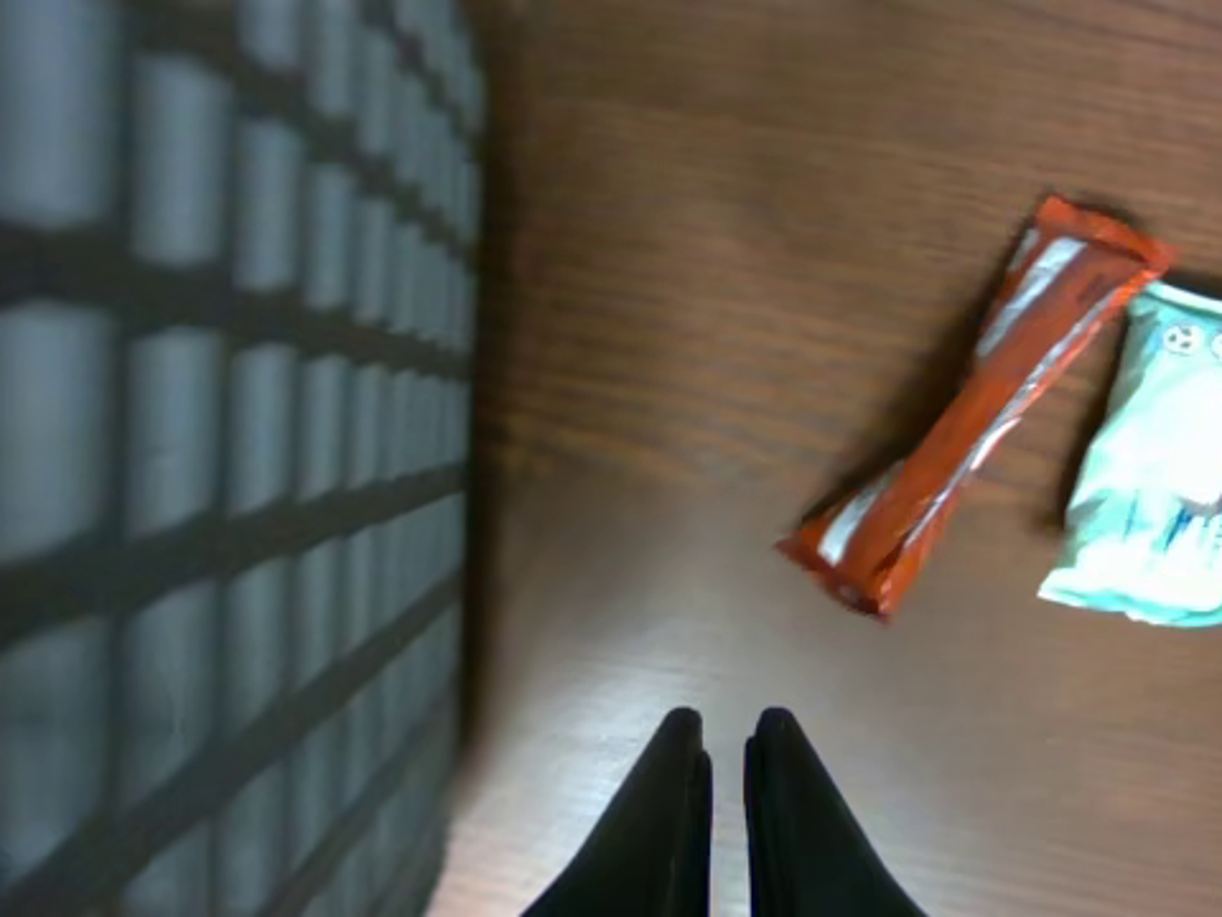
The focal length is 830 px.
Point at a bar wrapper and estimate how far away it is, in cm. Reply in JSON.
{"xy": [1085, 263], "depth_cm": 29.3}
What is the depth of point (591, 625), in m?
0.327
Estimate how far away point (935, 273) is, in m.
0.319
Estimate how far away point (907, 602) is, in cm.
32.5
